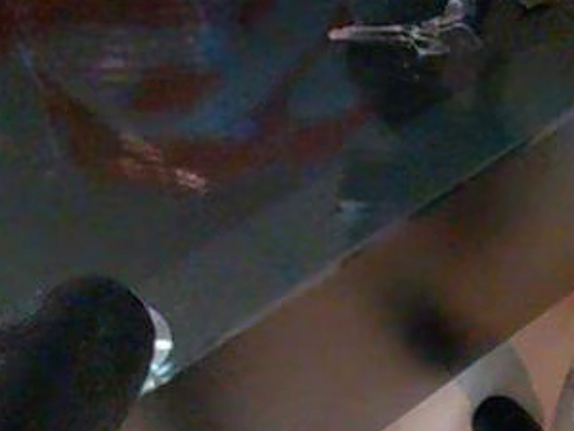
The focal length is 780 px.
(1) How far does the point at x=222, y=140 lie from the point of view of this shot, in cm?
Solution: 30.3 centimeters
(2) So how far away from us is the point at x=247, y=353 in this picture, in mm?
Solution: 293 millimeters
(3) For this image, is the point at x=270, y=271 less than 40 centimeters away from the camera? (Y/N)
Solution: Y
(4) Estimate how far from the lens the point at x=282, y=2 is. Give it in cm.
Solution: 33.5 centimeters
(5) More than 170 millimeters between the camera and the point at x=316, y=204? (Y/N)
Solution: Y
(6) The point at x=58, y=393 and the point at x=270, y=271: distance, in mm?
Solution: 200 millimeters
